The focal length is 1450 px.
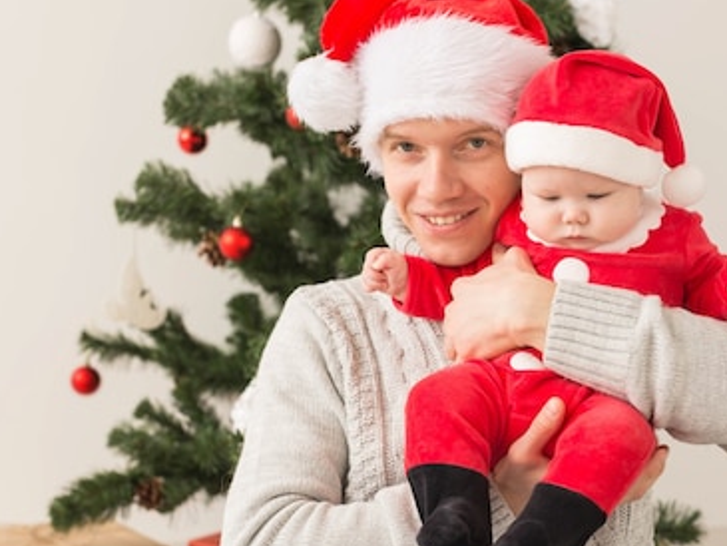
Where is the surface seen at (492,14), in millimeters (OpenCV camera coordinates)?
(144, -286, 1618)

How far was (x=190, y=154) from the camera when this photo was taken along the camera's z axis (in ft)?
9.53

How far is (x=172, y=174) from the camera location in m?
2.61

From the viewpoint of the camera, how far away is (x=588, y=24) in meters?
2.37

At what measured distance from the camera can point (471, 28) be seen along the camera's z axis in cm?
159

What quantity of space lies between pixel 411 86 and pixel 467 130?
76 mm

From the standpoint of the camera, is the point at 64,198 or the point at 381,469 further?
the point at 64,198

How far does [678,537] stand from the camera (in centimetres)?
258

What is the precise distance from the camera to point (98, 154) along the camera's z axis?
10.2 feet

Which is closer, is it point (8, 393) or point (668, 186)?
point (668, 186)

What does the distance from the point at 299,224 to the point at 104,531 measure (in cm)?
76

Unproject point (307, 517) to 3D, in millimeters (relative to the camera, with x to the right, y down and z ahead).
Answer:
(-56, 246, 1460)

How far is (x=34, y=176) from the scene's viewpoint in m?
3.08

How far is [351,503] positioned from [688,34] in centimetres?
212

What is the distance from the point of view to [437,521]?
1.31 m

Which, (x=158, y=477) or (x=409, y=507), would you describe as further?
(x=158, y=477)

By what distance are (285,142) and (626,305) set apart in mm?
1171

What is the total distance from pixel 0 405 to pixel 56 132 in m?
0.59

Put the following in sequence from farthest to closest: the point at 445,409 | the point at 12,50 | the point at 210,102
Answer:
the point at 12,50 > the point at 210,102 > the point at 445,409

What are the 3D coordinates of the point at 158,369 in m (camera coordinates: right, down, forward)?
(-0.44, 0.21, 3.12)

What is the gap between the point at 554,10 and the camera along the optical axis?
232cm

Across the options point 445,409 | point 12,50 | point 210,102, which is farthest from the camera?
point 12,50

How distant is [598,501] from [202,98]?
1.41 m
